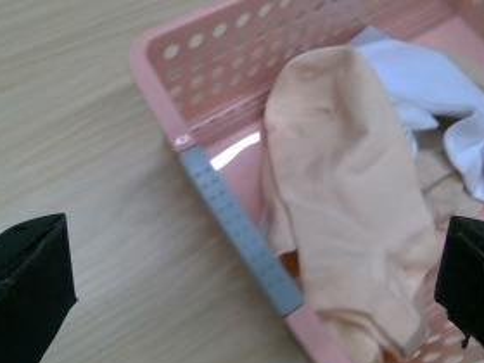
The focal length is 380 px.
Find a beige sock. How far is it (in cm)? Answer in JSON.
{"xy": [339, 180], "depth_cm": 20.5}
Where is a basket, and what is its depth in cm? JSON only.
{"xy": [208, 59], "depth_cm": 21.7}
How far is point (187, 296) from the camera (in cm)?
22.3
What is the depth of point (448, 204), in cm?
23.2
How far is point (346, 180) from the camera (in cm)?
20.5
